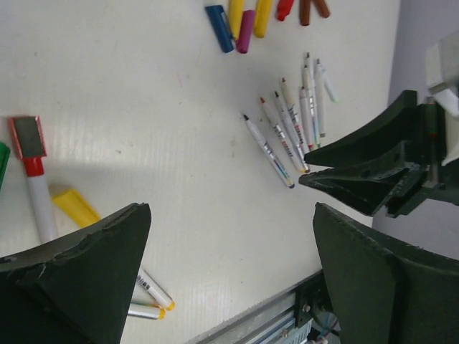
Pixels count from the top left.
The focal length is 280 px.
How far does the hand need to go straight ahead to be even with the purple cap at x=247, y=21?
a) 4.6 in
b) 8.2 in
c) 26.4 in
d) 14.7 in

b

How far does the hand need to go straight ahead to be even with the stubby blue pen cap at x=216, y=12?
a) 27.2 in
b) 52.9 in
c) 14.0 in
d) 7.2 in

d

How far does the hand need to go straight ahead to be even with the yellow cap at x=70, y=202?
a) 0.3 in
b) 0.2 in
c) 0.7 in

c

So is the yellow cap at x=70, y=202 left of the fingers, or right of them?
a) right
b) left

b

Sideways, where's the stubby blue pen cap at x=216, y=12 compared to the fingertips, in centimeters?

1.4 cm left

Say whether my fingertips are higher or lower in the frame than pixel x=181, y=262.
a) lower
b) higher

b

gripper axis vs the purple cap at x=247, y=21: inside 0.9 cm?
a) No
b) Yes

a

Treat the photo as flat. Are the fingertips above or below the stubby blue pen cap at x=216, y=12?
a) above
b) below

b

